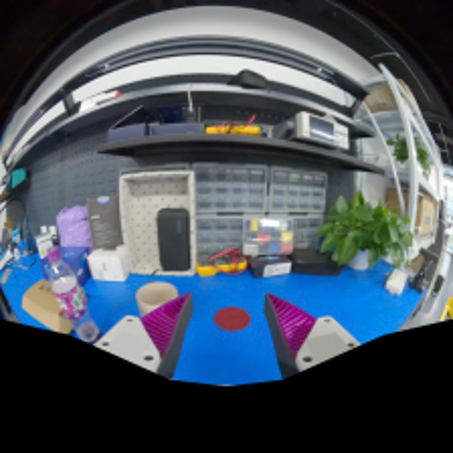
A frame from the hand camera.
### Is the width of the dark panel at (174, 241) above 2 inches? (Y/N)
Y

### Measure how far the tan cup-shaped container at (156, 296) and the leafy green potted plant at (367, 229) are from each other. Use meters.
From the tan cup-shaped container at (156, 296) to the leafy green potted plant at (367, 229) it is 0.694 meters.

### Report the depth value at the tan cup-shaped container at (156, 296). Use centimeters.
The tan cup-shaped container at (156, 296) is at a depth of 38.4 centimeters.

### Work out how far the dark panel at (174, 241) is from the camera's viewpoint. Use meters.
The dark panel at (174, 241) lies at roughly 0.552 meters from the camera.

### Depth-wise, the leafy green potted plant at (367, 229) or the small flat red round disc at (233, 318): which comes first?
Between the small flat red round disc at (233, 318) and the leafy green potted plant at (367, 229), the nearer to the camera turns out to be the small flat red round disc.

